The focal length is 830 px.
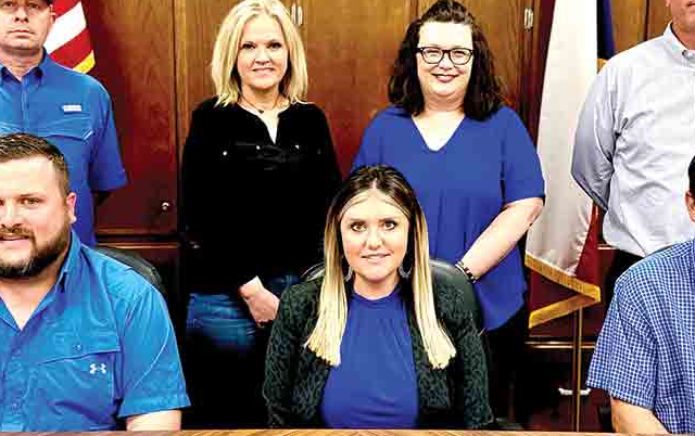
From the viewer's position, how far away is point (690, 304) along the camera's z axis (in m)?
1.78

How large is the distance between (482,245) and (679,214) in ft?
2.14

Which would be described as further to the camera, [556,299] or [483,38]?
[556,299]

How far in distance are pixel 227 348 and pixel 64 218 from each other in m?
0.91

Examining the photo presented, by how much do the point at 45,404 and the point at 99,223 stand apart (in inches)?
67.1

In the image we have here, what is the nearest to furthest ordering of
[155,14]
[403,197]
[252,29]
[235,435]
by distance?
[235,435]
[403,197]
[252,29]
[155,14]

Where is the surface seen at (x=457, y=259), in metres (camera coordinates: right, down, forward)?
(0.35, 0.13, 2.60)

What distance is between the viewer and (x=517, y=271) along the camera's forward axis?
271 centimetres

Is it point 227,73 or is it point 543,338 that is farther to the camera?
point 543,338

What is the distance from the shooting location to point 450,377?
6.29 feet

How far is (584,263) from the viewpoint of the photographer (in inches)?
124

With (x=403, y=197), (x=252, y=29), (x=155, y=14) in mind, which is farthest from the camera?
(x=155, y=14)

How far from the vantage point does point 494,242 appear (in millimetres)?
2540

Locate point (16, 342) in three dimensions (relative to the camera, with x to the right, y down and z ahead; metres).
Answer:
(-0.67, 0.25, 1.70)

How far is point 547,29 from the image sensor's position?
10.7 feet

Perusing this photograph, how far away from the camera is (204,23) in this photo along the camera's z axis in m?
3.22

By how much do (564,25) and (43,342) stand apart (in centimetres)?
223

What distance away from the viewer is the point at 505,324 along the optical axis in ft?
8.98

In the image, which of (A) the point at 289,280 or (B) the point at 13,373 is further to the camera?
(A) the point at 289,280

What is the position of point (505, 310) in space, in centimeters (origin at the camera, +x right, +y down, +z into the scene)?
(51, 30, 269)

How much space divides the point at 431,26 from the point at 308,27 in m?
0.79

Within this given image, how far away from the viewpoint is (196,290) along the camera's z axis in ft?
8.56

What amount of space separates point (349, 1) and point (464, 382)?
5.98 ft
